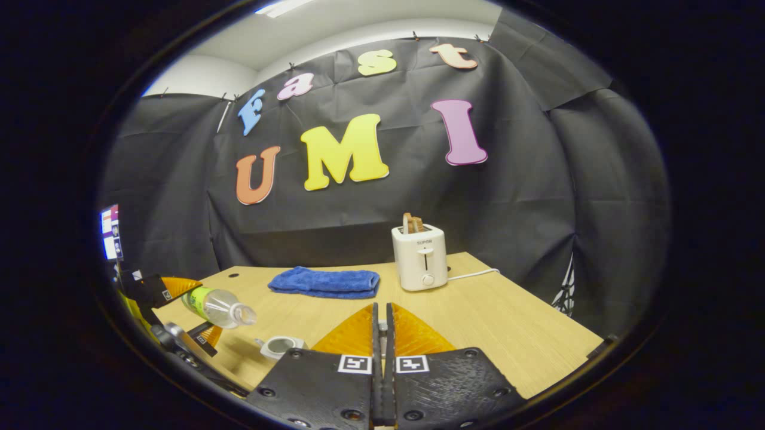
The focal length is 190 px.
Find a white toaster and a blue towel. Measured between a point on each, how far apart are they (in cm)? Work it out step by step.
White toaster: at (418, 246), depth ≈ 43.1 cm
Blue towel: at (351, 284), depth ≈ 45.8 cm
Offset in the image plane ≈ 20.0 cm
Depth offset = 45.8 - 43.1 = 2.7 cm
Straight-line distance = √(offset in the image plane² + depth offset²) = √(20.0² + 2.7²) = 20.2 cm
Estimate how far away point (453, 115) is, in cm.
57.0
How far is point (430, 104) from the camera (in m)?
0.621
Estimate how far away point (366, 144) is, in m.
0.684
